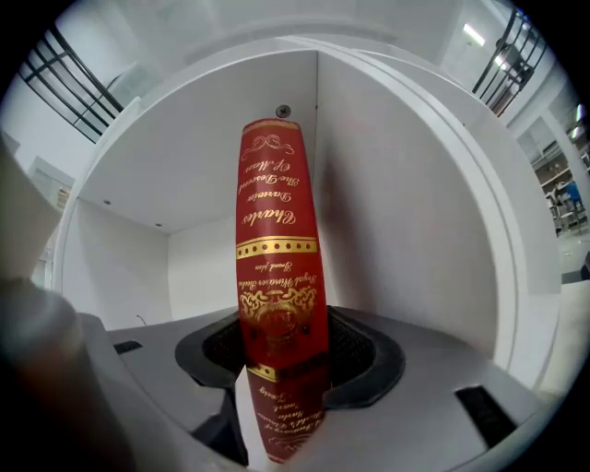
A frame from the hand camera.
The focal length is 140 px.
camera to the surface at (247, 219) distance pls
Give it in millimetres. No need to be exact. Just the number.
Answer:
73
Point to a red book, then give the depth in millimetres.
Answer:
(276, 241), 69 mm
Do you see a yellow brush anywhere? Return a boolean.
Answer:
false
